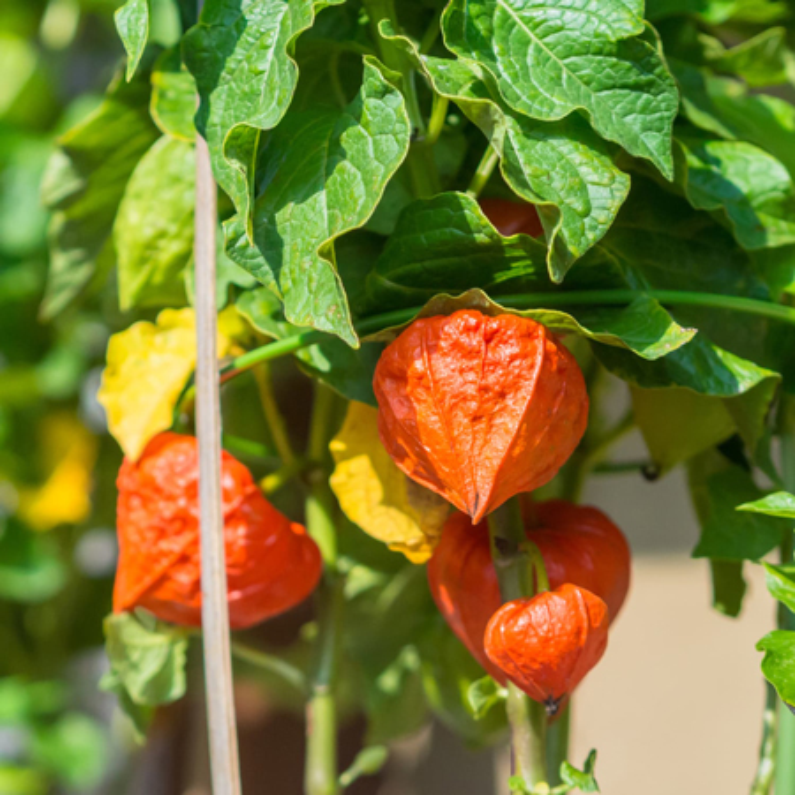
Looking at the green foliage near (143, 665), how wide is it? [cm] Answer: 2.0
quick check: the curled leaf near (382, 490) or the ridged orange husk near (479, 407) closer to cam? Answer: ridged orange husk
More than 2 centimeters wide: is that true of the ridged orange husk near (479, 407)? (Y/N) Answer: Y
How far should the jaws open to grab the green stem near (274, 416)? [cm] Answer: 0.5
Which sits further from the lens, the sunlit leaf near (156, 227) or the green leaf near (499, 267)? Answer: sunlit leaf
